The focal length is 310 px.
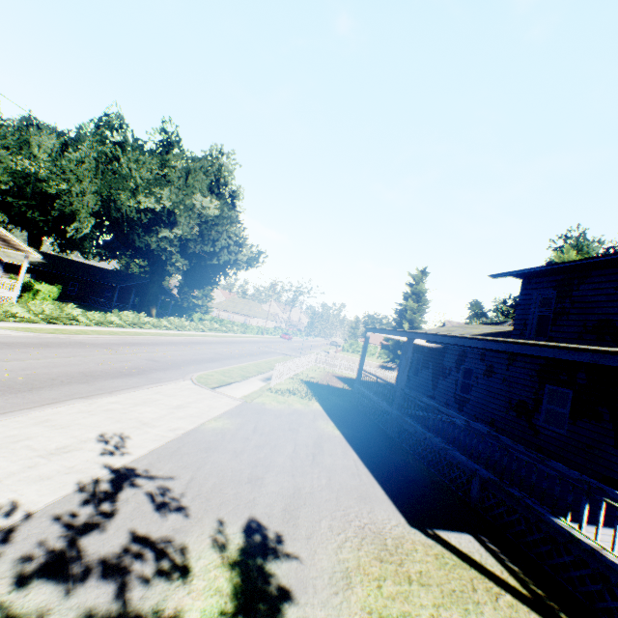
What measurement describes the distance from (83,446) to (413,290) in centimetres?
4453

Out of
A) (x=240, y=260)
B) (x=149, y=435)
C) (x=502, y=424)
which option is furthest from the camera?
(x=240, y=260)

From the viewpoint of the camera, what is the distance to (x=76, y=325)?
22.2m

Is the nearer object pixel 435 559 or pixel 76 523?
pixel 76 523

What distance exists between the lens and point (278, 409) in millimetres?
12898

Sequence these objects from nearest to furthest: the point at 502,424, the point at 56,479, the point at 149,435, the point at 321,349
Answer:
the point at 56,479, the point at 149,435, the point at 502,424, the point at 321,349

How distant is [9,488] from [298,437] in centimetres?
702

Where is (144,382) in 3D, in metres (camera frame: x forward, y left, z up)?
(12.35, 6.58, -2.95)

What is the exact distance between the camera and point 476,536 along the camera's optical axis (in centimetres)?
669

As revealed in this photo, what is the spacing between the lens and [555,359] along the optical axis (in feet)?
36.1

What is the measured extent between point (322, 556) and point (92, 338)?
65.9ft

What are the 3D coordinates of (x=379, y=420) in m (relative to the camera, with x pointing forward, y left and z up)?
(14.21, -3.26, -5.13)

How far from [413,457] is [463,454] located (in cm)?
241

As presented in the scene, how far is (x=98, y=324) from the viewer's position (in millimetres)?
24062

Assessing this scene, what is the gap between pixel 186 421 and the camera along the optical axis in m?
9.39

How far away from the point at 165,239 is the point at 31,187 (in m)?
26.8

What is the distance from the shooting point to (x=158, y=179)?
2838 cm

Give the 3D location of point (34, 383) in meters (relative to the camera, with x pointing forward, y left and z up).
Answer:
(9.65, 8.58, -2.34)

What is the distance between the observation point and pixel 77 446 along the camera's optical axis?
21.6 feet

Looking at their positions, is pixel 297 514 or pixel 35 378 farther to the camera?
pixel 35 378

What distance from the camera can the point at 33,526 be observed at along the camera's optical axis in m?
4.37

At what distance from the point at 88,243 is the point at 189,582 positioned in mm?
59977

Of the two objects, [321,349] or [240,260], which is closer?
[240,260]
